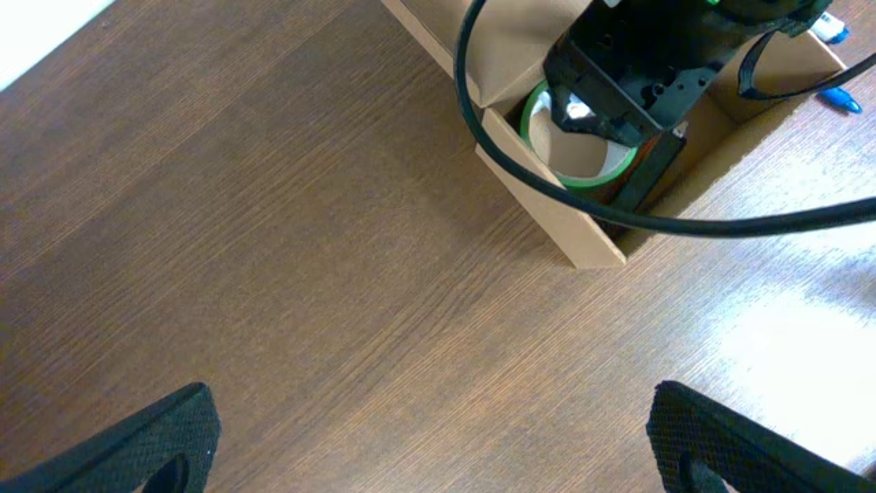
Would the fingertips end up beyond the tape roll @ (589, 159) if the gripper moved forward exactly 0.19 m? no
Is it at most 0.6 m in a straight line from the gripper's fingertips to the box @ (522, 25)? yes
Tell me: right or left, which way does the tape roll @ (589, 159) have to move to be centred across the width of the photo? left
To reach the box @ (522, 25) in this image, which way should the tape roll @ (589, 159) go vertically? up
